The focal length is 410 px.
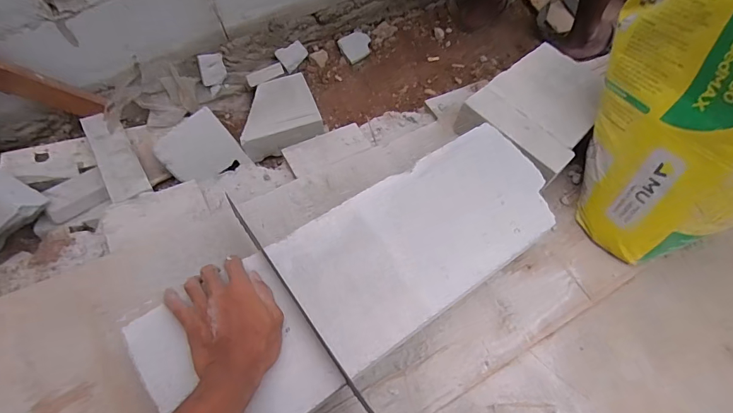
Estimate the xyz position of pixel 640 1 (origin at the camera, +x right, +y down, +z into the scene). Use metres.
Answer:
(0.388, -0.290, 0.587)

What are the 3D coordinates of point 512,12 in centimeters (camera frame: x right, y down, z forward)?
(40.8, -54.0, 115.7)

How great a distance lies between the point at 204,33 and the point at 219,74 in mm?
96

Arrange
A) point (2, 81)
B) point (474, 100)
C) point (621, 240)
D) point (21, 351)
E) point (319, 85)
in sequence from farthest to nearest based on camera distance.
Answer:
1. point (319, 85)
2. point (2, 81)
3. point (474, 100)
4. point (621, 240)
5. point (21, 351)

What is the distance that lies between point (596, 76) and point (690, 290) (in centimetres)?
37.6

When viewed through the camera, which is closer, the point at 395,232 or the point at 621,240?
the point at 395,232

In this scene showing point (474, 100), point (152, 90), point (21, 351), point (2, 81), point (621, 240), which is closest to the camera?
point (21, 351)

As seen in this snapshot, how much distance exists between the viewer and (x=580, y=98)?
701 mm

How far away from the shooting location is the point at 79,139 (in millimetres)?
950

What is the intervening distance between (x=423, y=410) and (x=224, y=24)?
0.907m

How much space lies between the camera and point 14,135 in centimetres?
90.9

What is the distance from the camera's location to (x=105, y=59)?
876 millimetres

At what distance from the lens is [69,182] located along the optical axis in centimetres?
83.3

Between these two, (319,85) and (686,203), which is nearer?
(686,203)

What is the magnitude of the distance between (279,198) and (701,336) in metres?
0.658

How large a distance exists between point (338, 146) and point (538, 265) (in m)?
0.374

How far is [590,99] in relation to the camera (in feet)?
2.286

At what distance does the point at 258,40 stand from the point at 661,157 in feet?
2.904

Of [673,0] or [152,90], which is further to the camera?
[152,90]

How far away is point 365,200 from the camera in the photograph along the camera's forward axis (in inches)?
22.45

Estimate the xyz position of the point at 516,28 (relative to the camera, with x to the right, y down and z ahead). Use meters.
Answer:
(0.409, -0.484, 1.129)

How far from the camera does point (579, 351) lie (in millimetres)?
576

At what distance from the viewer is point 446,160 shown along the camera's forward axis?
0.618 metres
